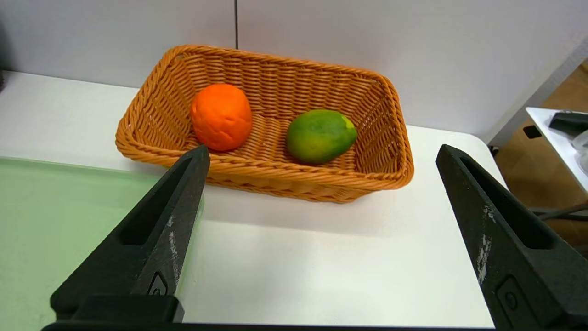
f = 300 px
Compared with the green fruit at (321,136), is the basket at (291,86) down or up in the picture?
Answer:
Up.
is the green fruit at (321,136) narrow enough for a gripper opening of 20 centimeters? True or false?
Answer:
True.
